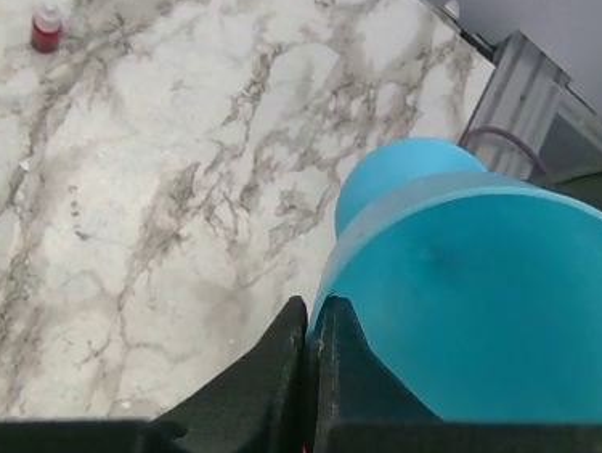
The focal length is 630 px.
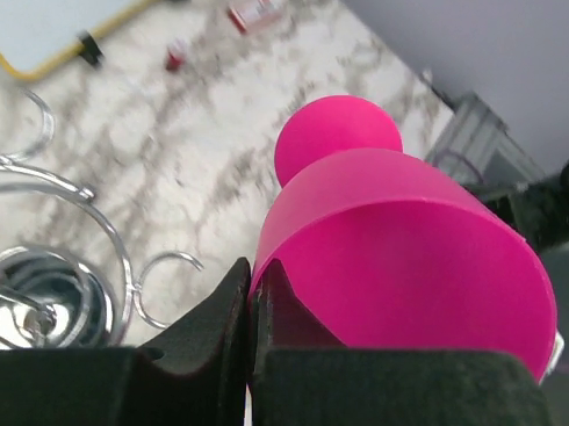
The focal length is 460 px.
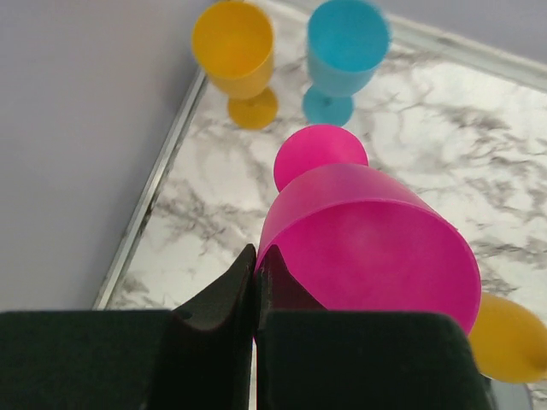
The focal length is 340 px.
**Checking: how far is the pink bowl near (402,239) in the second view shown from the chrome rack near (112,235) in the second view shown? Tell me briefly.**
Looks like 0.41 m.

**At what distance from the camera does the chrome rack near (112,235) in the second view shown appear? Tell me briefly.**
0.50 m.

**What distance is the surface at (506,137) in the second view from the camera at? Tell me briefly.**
That's 0.78 m.

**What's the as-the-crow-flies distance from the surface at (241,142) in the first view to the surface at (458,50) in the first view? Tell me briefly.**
Best guess: 0.28 m.

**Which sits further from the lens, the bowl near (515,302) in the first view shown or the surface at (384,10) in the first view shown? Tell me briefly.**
Farther: the surface at (384,10) in the first view shown

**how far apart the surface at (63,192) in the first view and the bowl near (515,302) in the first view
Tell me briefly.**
~0.40 m

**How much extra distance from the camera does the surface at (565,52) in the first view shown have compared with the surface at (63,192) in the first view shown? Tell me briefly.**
Roughly 0.20 m farther from the camera.

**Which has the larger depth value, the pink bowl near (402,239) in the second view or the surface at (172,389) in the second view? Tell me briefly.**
Looks like the pink bowl near (402,239) in the second view.

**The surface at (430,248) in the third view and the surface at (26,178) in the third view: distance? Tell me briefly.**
Somewhere around 0.35 m.

